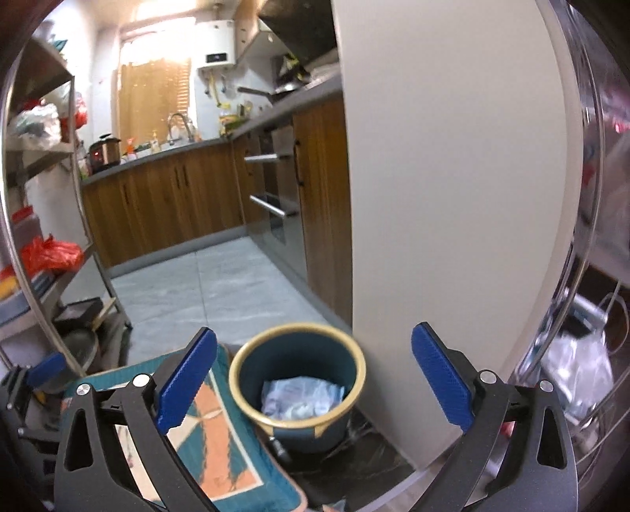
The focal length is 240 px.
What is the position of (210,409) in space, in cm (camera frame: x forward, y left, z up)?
(36.5, 19.9, -28.2)

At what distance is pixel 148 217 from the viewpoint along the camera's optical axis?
1.43 metres

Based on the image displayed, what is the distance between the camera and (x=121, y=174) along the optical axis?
1203 mm

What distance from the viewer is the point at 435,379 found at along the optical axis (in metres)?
0.08

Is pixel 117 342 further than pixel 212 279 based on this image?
No

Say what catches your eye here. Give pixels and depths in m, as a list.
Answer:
- crumpled wrapper (301, 398): 0.483 m
- blue bin (297, 427): 0.310 m

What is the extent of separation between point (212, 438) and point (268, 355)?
0.785ft

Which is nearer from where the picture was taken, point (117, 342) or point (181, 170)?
point (117, 342)

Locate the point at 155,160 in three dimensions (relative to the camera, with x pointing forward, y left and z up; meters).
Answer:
(1.307, 1.105, 0.690)

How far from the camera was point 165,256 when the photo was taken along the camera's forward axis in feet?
5.20

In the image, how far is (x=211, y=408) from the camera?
367 millimetres

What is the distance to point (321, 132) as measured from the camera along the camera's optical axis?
56.6 cm

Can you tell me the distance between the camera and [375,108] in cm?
25.9

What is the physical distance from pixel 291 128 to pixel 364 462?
38.55 inches

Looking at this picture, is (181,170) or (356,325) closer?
(356,325)

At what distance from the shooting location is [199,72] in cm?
154.8

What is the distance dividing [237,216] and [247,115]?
2.903 ft
